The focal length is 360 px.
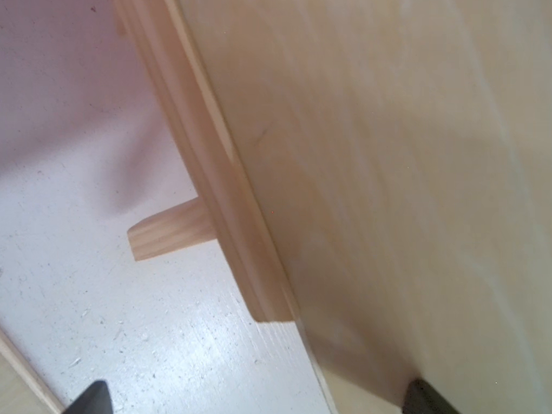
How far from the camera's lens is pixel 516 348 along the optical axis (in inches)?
3.76

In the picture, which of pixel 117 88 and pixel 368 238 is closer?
pixel 368 238

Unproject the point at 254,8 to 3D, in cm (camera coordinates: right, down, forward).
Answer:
(-0.5, -3.9, 7.4)

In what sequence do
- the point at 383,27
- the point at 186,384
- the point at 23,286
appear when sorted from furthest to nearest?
the point at 186,384, the point at 23,286, the point at 383,27

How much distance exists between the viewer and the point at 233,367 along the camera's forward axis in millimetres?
221

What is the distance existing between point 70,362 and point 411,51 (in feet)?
0.628

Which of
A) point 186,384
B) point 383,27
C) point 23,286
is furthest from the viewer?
point 186,384

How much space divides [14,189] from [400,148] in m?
0.164

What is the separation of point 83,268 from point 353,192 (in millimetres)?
147

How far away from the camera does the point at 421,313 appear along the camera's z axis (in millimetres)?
94

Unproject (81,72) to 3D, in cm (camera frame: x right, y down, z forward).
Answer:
(-9.4, -6.1, 16.9)

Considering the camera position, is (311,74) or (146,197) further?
(146,197)

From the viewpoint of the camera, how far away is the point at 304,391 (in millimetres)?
251

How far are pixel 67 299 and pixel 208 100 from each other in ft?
0.462

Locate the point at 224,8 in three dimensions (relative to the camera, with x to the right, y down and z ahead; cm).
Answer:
(-1.1, -3.9, 7.5)

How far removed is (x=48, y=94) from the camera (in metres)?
0.162

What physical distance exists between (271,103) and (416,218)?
0.042 m

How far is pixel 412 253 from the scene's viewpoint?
3.50 inches

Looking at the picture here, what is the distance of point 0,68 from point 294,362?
0.224m

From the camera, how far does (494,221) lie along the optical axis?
3.39 inches

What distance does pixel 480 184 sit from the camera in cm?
8.3

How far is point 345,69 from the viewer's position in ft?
0.253

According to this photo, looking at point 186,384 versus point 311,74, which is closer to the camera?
point 311,74
